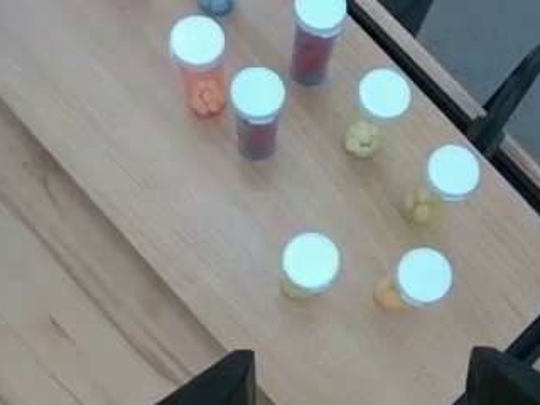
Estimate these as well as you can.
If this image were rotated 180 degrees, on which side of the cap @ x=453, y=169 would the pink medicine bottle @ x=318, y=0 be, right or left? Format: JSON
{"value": "right"}
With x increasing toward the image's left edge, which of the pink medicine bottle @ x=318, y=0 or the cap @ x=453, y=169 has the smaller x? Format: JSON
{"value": "the cap"}
